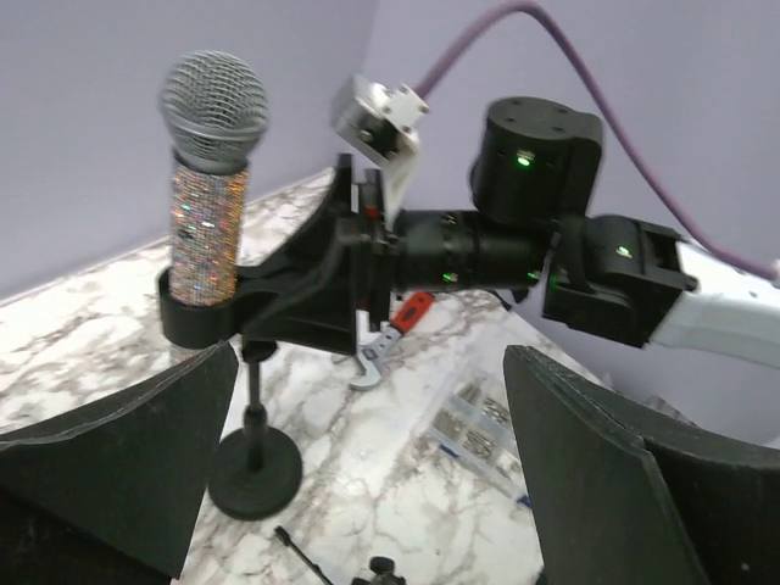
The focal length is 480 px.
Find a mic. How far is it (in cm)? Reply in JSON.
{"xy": [212, 96], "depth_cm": 22.1}
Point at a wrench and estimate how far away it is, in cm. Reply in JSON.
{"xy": [372, 354], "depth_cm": 69.9}
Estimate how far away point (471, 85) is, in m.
0.759
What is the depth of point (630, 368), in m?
0.807
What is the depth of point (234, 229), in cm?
27.5
